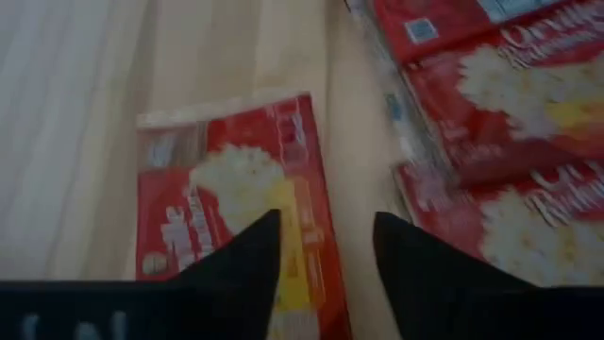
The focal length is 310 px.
Measured sideways from the fingers, the position of the popcorn bag near (525, 223) is 7.5 cm to the right.
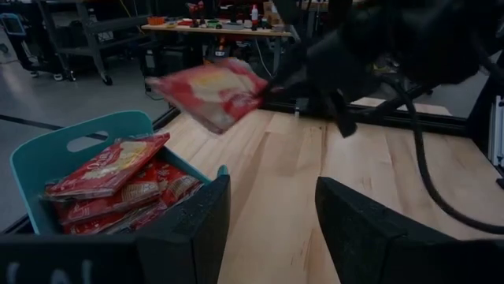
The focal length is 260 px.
Measured sideways from the fingers, the position of the teal basket near (44, 162) is 29.6 cm to the left.
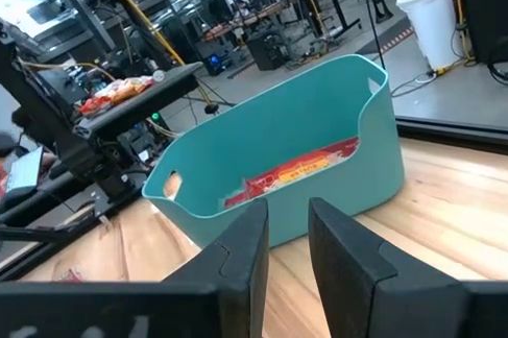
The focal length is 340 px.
Measured sideways from the fingers, the position of the teal basket near (328, 106) is 8.2 cm to the right.
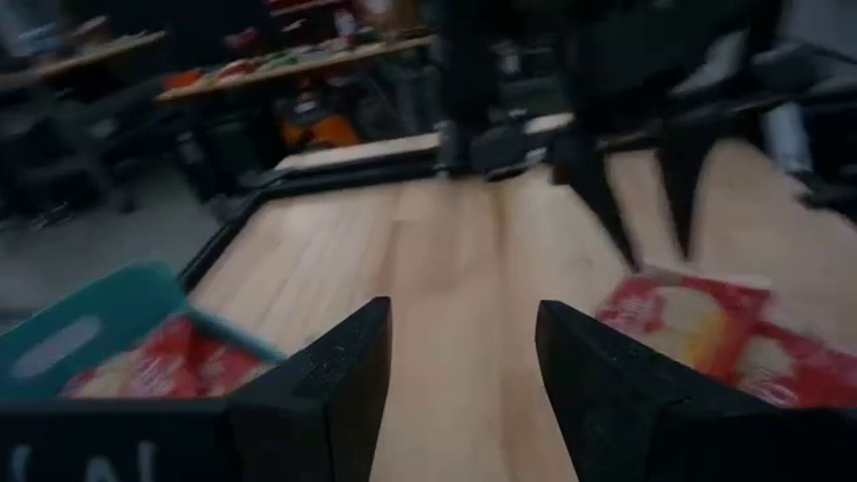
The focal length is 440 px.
Measured sideways from the fingers, the position of the teal basket near (97, 323) is 28.9 cm to the left.
